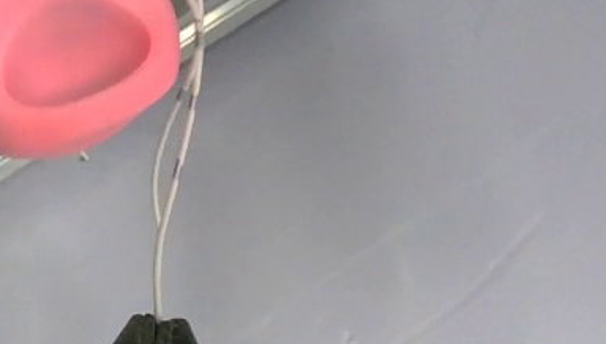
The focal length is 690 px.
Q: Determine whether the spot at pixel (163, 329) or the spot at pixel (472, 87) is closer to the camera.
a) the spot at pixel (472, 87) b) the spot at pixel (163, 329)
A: b) the spot at pixel (163, 329)
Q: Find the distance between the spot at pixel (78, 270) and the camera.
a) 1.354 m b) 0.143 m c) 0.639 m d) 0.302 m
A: d) 0.302 m
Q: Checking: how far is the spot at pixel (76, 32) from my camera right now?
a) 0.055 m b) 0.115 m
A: b) 0.115 m
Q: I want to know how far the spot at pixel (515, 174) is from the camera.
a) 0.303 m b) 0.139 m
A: a) 0.303 m
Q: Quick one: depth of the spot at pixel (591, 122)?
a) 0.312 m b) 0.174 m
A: a) 0.312 m
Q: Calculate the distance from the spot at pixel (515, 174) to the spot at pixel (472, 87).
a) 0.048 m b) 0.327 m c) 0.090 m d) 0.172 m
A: a) 0.048 m
